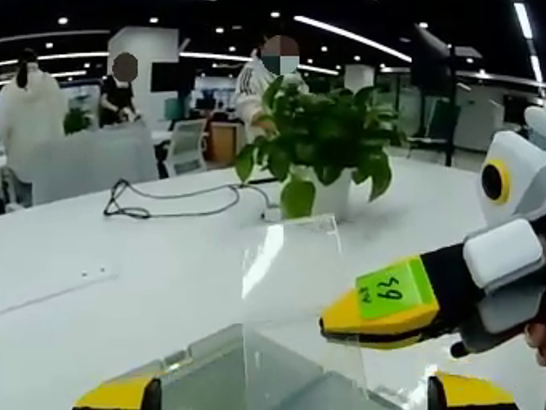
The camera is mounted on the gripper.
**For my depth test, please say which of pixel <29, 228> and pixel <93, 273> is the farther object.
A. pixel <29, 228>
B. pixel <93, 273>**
A. pixel <29, 228>

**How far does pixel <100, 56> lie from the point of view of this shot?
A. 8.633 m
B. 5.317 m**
B. 5.317 m

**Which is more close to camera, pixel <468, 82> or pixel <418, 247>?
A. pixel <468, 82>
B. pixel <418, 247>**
B. pixel <418, 247>

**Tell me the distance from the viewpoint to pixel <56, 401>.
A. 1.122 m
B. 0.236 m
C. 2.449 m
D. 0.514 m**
B. 0.236 m

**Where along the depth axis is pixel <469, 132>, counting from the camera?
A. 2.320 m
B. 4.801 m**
B. 4.801 m

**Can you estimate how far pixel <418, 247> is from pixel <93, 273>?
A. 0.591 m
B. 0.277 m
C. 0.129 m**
A. 0.591 m

